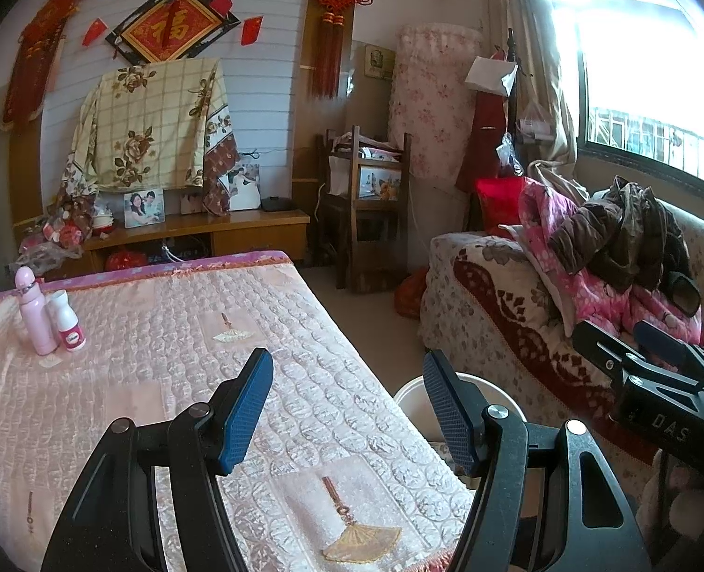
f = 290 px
The camera sees the quilted table seen at (165,354) at a depth of 1.3 feet.
From the camera's viewpoint, the closer of the spot at pixel (517,263) and the spot at pixel (422,235) is the spot at pixel (517,263).
The real-world distance between the spot at pixel (422,235) and the quilted table seen at (165,354) is approximately 5.2 feet.
Seen from the camera, the spot at pixel (380,529) lies at a depth of 0.6 feet.
Along the camera's viewing axis, the spot at pixel (202,137) is 4.0 feet out.
Looking at the spot at pixel (229,238) and the spot at pixel (442,194), what sits nearer the lens is the spot at pixel (229,238).
